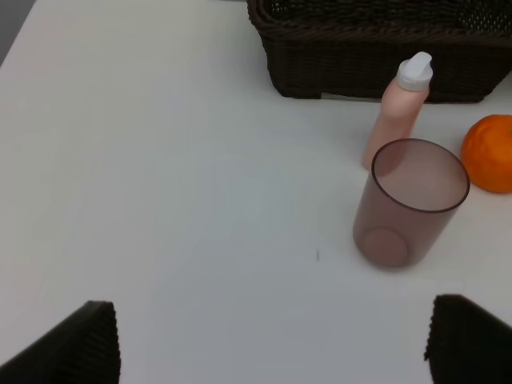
1. I need to know which of the cup and the dark brown basket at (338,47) is closer to the gripper fingertips.
cup
2. How far forward of the tool tip is the orange, along the tool axis (m)? Leave out the unit.
0.312
3. How far is the orange laterally from where the fingertips are (m)? Leave out the unit. Positive means left.
-0.199
4. Along the approach axis, how far is the pink bottle ahead of the jaws (m)? Leave out the unit.
0.300
5. how far is the pink bottle off the gripper centerline, left or right (m)? Leave out the unit. Positive means left.
-0.118
